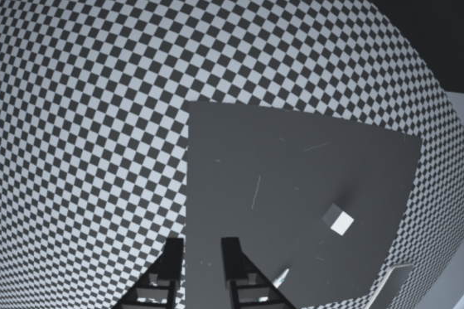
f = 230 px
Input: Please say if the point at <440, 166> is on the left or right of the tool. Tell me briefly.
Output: Going by the photo, right.
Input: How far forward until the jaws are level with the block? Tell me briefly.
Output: About 75 millimeters, forward only.
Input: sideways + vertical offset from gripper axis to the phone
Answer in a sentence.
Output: I'd say 317 millimeters right and 204 millimeters down.
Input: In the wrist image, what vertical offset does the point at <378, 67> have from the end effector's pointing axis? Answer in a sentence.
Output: It's 133 millimeters up.
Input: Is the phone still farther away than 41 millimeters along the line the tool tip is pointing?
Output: Yes.
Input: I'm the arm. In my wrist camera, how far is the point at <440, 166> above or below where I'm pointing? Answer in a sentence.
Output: I'd say 25 millimeters up.
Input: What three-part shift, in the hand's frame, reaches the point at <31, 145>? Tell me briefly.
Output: Approximately 182 millimeters left, 47 millimeters up and 92 millimeters forward.
